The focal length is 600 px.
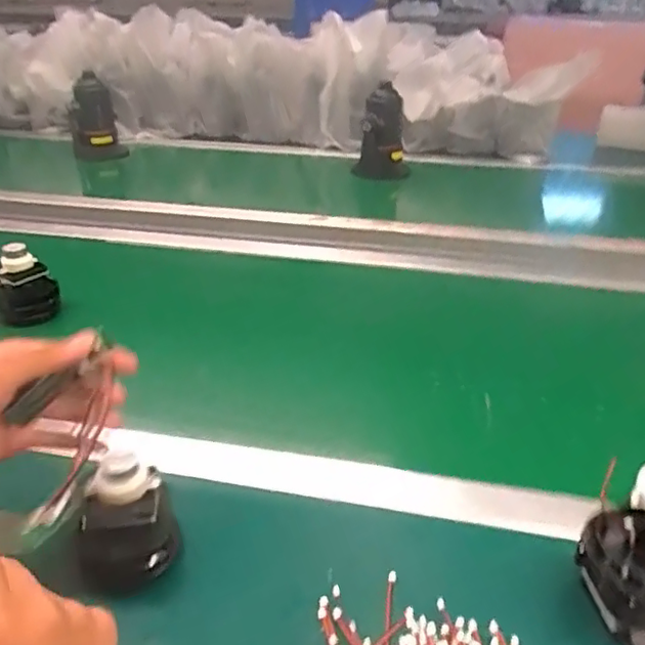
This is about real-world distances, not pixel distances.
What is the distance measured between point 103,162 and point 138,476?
1040 millimetres

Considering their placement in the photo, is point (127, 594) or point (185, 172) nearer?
point (127, 594)

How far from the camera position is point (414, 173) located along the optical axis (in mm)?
1176

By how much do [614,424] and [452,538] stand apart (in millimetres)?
514

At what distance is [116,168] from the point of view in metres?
1.275

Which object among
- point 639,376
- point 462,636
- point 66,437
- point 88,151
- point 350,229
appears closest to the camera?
point 462,636

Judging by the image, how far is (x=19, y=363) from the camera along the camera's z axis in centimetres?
37.3

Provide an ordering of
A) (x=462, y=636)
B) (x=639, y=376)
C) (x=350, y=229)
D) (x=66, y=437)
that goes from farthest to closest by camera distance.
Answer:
(x=350, y=229)
(x=639, y=376)
(x=66, y=437)
(x=462, y=636)

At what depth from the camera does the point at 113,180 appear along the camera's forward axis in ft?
4.342

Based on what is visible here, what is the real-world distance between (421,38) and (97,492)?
1230 mm

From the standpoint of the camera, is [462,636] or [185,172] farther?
[185,172]

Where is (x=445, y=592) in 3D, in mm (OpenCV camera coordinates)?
(80, 176, 392)

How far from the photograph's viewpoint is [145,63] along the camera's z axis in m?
1.383

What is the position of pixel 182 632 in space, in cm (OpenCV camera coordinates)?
(-8.7, 19.2, 37.2)

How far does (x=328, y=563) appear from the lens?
0.417 m

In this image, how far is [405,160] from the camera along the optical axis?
1176 millimetres

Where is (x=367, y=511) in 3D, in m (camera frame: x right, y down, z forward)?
(0.033, 0.142, 0.452)

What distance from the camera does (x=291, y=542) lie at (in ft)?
1.414

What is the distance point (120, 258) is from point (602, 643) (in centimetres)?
79.8

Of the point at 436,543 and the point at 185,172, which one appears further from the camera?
the point at 185,172

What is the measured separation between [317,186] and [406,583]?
100.9 cm

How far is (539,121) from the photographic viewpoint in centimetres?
125.9

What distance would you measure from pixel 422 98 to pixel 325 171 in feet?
0.813
